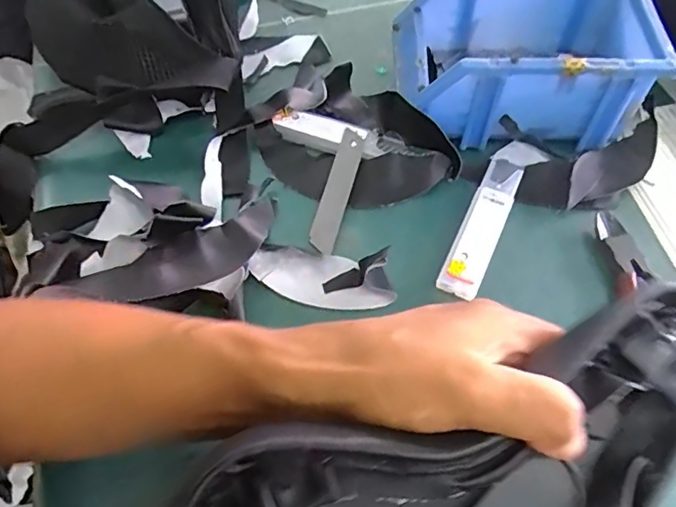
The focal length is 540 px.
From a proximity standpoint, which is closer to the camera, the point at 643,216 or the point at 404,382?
the point at 404,382

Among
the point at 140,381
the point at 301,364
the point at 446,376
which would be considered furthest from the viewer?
the point at 140,381

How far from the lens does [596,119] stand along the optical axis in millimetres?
380

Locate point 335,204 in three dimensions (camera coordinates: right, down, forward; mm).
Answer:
(-2, -35, 375)

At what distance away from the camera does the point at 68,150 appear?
0.404 meters

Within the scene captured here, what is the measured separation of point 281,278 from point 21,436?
163mm

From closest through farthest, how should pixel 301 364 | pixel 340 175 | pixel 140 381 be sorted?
pixel 301 364
pixel 140 381
pixel 340 175

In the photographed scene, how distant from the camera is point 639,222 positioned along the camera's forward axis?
37.3 centimetres

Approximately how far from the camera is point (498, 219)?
1.178ft

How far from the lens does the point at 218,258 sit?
1.084 ft

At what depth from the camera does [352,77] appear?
0.452 meters

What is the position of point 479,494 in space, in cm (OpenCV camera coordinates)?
(5.1, 8.6, 19.2)

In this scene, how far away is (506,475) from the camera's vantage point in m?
0.193

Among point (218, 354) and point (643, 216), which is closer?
point (218, 354)

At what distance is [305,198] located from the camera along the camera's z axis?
0.380 metres

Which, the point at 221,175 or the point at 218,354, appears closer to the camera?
the point at 218,354

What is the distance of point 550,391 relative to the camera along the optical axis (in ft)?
0.574

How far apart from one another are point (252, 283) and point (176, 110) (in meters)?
0.165

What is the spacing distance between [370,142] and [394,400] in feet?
0.825

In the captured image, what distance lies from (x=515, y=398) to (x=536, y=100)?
267mm

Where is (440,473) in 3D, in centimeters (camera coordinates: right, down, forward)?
(3.6, 7.7, 18.9)

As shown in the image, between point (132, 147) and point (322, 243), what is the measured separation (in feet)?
0.550

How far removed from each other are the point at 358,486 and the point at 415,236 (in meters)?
0.218
